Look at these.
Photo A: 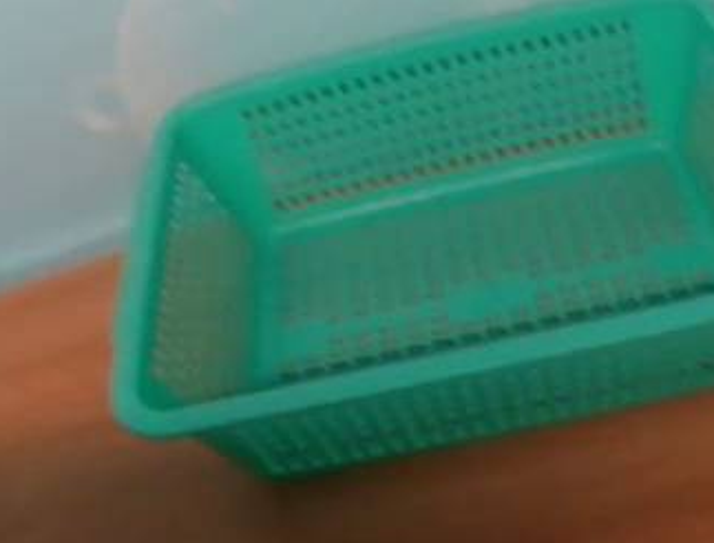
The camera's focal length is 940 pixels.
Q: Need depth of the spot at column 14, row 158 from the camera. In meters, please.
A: 0.649 metres.
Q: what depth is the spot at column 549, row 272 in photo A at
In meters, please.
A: 0.533 metres.
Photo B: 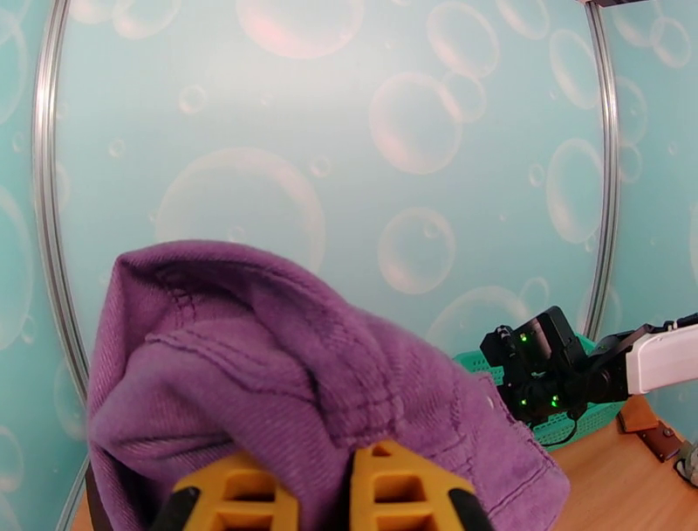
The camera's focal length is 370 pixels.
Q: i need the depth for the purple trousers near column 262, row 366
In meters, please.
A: 0.076 metres.
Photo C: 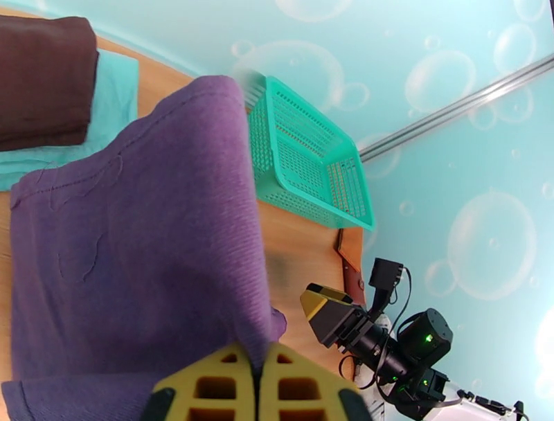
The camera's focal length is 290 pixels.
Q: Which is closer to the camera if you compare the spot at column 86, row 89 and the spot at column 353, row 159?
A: The spot at column 86, row 89.
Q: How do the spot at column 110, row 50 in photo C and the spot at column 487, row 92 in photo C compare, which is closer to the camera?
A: The spot at column 110, row 50 in photo C.
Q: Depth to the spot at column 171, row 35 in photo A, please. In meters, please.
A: 0.601 metres.
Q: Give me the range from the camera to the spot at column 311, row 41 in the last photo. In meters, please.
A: 0.521 metres.
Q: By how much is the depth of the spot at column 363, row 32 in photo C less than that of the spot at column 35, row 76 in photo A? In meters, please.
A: 0.116 metres.
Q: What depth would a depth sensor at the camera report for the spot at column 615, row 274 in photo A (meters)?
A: 0.518 metres.
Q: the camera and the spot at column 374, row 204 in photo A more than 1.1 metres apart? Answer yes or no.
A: No.
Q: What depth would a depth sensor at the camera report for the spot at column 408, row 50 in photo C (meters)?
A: 0.524 metres.
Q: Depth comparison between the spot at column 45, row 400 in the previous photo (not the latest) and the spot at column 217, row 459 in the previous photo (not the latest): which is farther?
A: The spot at column 45, row 400 in the previous photo (not the latest).
